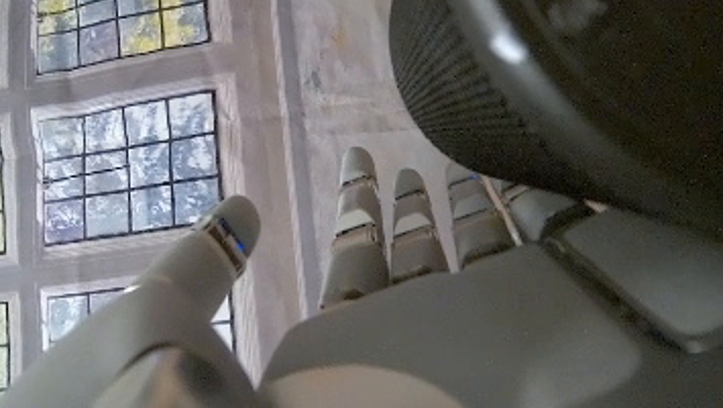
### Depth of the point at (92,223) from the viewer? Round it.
Roughly 0.64 m.

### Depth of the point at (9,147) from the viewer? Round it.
Roughly 0.66 m.

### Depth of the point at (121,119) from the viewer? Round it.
Roughly 0.64 m.

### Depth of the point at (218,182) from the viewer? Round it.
Roughly 0.62 m.

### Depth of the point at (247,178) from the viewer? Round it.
Roughly 0.62 m.

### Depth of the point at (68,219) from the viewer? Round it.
Roughly 0.64 m.

